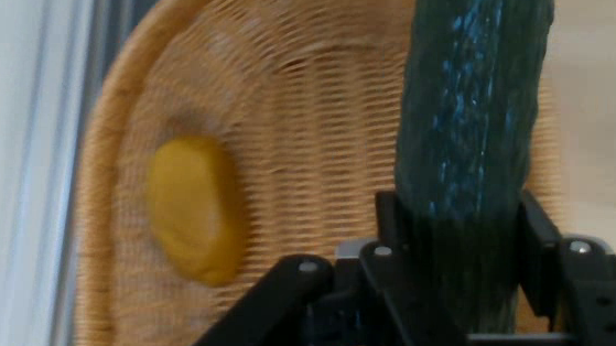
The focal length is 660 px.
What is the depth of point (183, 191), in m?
0.381
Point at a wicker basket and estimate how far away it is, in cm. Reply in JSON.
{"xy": [309, 69], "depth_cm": 42.1}
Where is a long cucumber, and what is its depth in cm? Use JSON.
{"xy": [482, 69], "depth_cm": 15.0}
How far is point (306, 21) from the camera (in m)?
0.414
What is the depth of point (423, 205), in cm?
15.8
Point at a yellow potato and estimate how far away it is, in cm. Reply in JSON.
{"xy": [196, 206], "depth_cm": 37.8}
